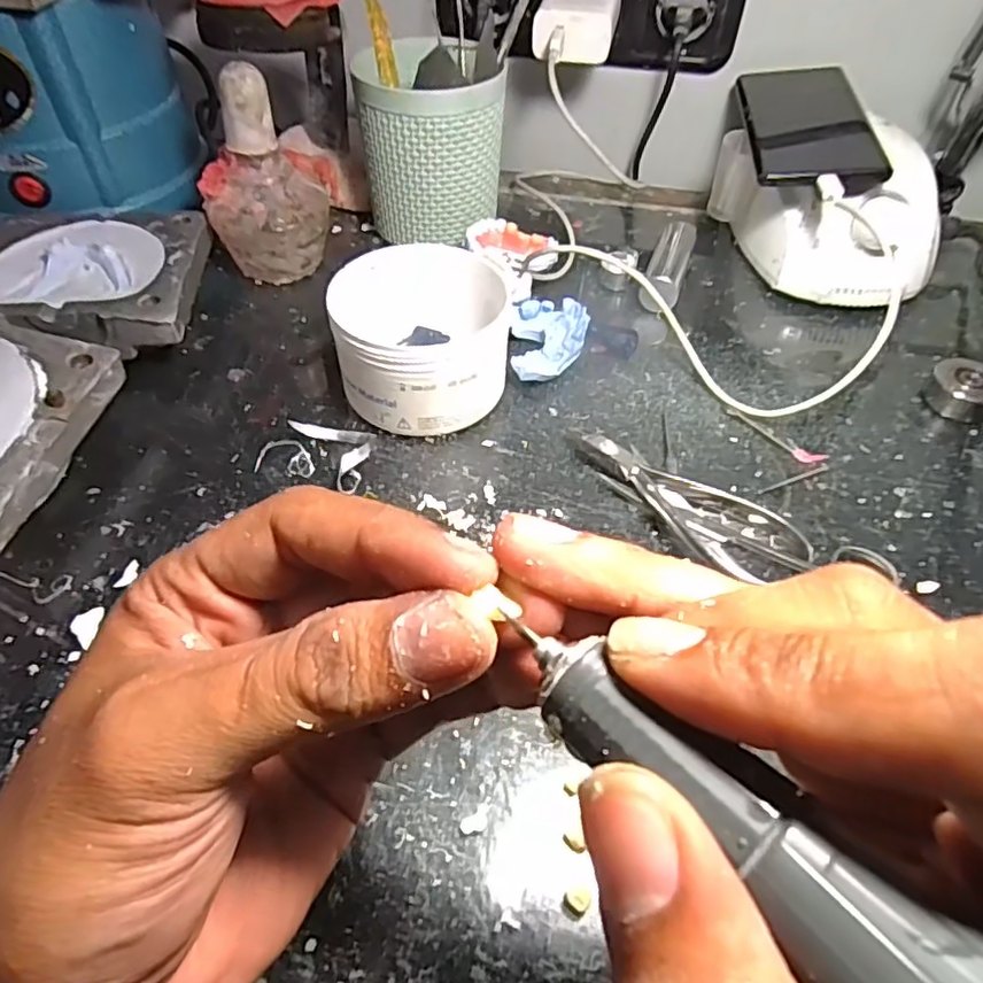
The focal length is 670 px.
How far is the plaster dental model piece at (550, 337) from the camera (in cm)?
39.5
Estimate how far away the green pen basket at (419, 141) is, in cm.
45.3
